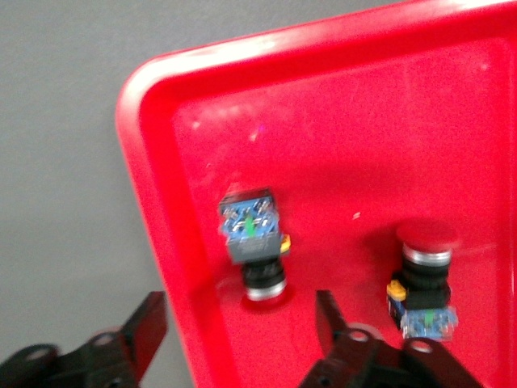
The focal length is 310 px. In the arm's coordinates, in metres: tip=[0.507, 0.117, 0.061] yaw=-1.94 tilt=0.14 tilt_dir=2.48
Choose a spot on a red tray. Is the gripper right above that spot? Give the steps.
Red tray: pixel (161, 98)
Going straight down, the gripper lands at: (247, 280)
Gap right in the image ~ -0.050 m
Gap up in the image ~ 0.115 m
Image right, in the arm's axes = (cos(yaw), sin(yaw)) = (cos(-1.94), sin(-1.94)) = (-0.361, -0.933)
Image up, in the arm's axes = (-sin(yaw), cos(yaw)) = (0.933, -0.361)
Move = gap right * image right + gap up * image up = -0.050 * (-0.361, -0.933) + 0.115 * (0.933, -0.361) = (0.125, 0.005) m
New position = tip + move = (0.507, 0.117) + (0.125, 0.005) = (0.632, 0.122) m
Distance to move = sqrt(0.125**2 + 0.005**2) = 0.125 m
Lined up (within 0.02 m)? 0.125 >= 0.02, so no
